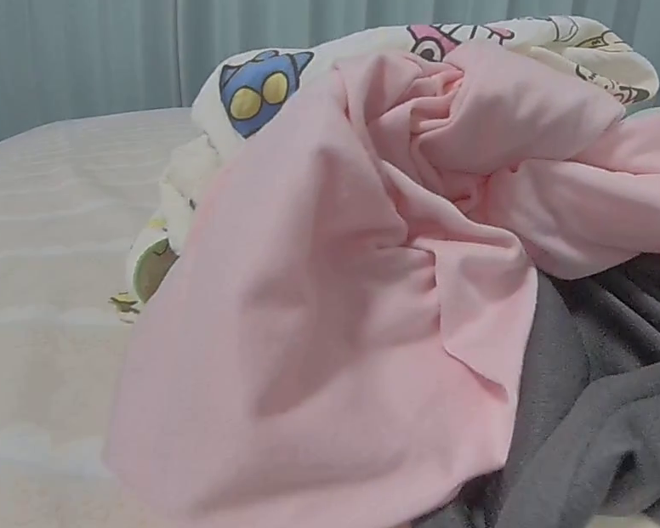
Input: closer to camera: pixel x=385, y=277 or pixel x=462, y=451?
Output: pixel x=462, y=451
Input: Estimate the true distance between pixel x=547, y=478 and pixel x=385, y=277. Report lengths in inches.
Output: About 2.5in apart.
Input: Tell me which of pixel x=285, y=30 and pixel x=325, y=506 is more distant from the lens.
Output: Pixel x=285, y=30.
